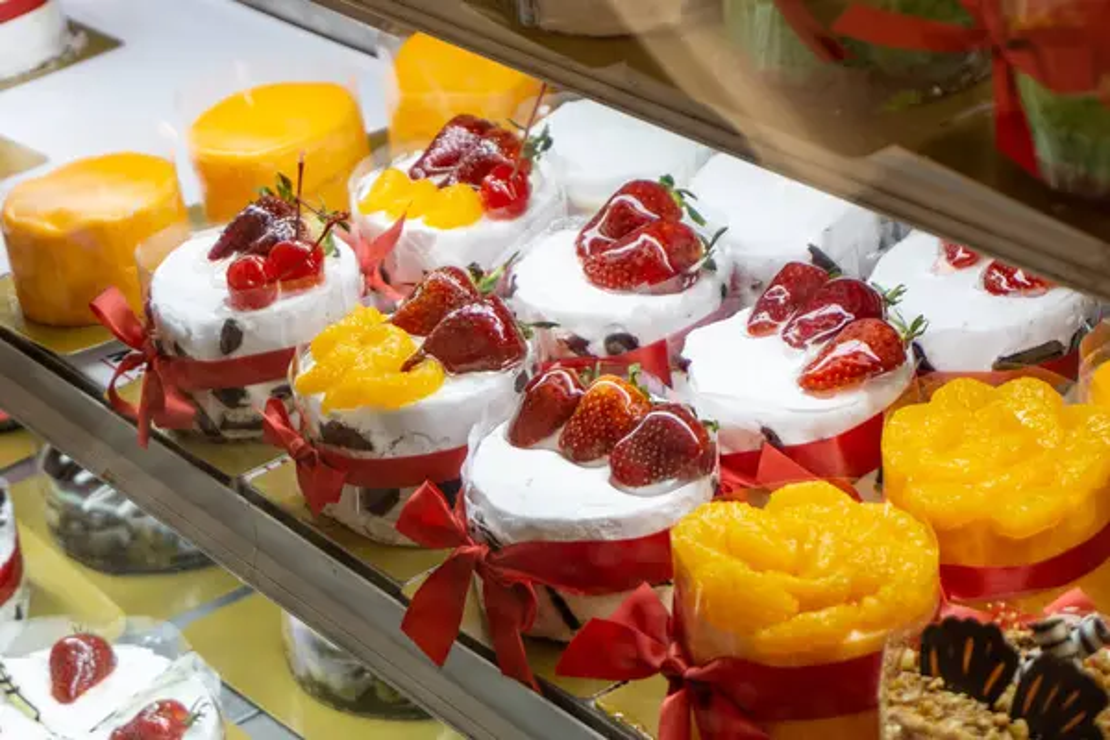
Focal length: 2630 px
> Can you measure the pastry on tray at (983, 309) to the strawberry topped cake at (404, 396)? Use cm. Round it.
Taking depth into account, the pastry on tray at (983, 309) and the strawberry topped cake at (404, 396) are 23 cm apart.
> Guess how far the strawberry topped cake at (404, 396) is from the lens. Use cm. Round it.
The camera is separated from the strawberry topped cake at (404, 396) by 103 cm.
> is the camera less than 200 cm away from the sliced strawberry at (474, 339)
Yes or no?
Yes
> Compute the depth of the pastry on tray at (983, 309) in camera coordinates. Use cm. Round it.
The range from the camera to the pastry on tray at (983, 309) is 100 cm.
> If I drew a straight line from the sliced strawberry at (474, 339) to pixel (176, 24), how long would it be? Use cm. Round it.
The distance of the sliced strawberry at (474, 339) from pixel (176, 24) is about 54 cm.
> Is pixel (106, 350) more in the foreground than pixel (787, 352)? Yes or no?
No
